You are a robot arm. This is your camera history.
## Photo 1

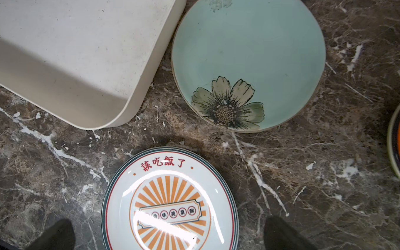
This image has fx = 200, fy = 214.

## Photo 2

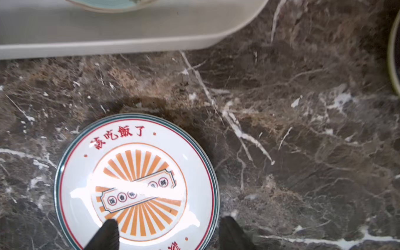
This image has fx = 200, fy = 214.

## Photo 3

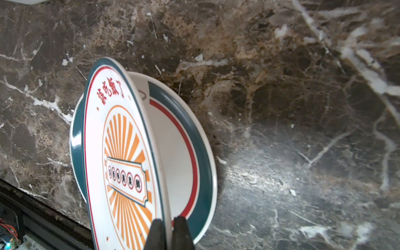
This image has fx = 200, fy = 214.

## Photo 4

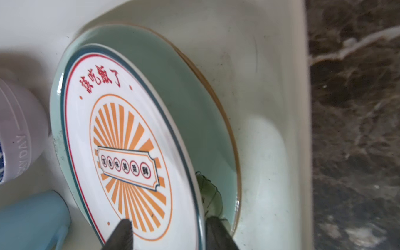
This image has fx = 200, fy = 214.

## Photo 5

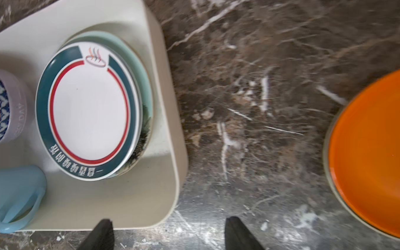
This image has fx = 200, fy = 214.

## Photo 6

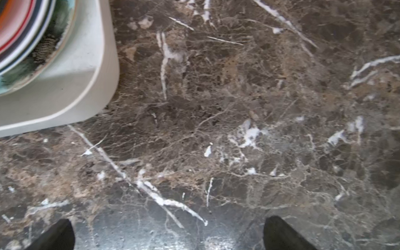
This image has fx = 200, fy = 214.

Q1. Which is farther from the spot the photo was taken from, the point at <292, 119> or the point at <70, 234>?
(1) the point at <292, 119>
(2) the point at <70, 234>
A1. (1) the point at <292, 119>

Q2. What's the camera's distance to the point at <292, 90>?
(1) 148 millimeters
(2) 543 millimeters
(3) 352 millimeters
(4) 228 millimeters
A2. (4) 228 millimeters

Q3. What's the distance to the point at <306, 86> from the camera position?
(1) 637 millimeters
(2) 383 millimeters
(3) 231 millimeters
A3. (3) 231 millimeters

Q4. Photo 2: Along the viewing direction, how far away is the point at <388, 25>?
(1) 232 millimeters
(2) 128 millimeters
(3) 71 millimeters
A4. (1) 232 millimeters

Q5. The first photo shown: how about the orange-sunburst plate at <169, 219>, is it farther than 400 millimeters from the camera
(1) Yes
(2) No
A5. (2) No

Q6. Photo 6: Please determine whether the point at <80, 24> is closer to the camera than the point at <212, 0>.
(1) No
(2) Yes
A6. (2) Yes

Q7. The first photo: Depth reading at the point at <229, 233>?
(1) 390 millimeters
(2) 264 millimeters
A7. (2) 264 millimeters

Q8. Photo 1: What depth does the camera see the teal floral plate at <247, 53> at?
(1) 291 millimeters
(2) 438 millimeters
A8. (1) 291 millimeters

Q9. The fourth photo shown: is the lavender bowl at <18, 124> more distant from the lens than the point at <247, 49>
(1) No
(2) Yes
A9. (2) Yes

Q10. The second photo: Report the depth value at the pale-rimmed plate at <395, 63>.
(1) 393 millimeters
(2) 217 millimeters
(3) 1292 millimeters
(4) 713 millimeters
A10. (2) 217 millimeters

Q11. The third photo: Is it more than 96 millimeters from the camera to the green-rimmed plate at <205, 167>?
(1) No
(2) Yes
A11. (2) Yes

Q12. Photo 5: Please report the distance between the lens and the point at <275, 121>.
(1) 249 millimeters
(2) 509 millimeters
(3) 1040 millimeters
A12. (1) 249 millimeters

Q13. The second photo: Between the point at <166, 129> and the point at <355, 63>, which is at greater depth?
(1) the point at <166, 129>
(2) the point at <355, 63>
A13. (2) the point at <355, 63>

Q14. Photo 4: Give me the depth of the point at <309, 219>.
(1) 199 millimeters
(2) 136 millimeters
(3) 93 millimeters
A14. (2) 136 millimeters

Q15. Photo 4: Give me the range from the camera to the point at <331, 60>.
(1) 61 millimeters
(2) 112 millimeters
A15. (2) 112 millimeters

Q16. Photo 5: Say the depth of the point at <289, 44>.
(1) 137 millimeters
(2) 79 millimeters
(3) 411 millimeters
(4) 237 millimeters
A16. (4) 237 millimeters

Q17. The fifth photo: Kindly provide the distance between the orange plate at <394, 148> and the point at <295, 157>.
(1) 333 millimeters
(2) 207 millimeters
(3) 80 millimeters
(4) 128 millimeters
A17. (3) 80 millimeters

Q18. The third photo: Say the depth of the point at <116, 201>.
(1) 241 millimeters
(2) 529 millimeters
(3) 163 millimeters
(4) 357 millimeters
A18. (3) 163 millimeters

